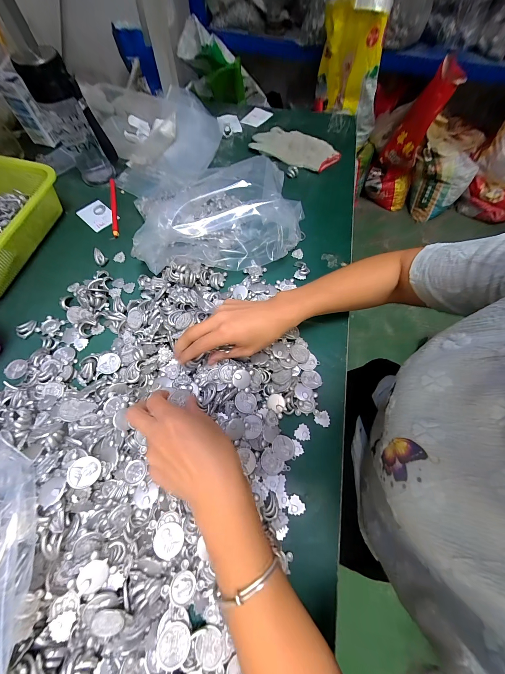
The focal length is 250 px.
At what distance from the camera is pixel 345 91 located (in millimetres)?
1106

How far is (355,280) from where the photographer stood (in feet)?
1.077

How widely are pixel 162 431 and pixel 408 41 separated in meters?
1.812

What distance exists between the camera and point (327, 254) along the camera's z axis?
446 millimetres

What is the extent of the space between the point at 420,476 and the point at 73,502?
0.339 metres

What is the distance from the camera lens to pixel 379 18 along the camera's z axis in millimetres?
915

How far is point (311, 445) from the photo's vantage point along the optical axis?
0.320 metres

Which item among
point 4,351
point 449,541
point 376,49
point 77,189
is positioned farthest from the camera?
point 376,49

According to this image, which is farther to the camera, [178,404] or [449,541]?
[178,404]

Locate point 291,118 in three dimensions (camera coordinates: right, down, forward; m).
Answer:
(0.096, -0.538, 0.614)

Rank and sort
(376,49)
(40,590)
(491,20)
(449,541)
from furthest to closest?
(491,20)
(376,49)
(40,590)
(449,541)

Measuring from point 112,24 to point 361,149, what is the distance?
1.772m

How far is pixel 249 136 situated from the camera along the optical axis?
0.613 metres

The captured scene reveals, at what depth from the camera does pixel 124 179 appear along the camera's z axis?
53.0 centimetres

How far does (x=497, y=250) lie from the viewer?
23.7 centimetres

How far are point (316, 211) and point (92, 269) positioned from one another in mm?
435

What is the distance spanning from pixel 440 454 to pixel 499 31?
1936 mm

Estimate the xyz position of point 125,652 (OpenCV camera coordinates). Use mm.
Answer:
(-116, 285, 226)

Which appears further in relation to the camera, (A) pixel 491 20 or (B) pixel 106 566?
(A) pixel 491 20

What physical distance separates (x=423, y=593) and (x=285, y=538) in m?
0.129

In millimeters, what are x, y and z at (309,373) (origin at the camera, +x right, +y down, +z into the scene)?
(82, 52, 358)

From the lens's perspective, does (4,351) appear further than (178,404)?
Yes

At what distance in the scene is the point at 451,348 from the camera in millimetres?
237
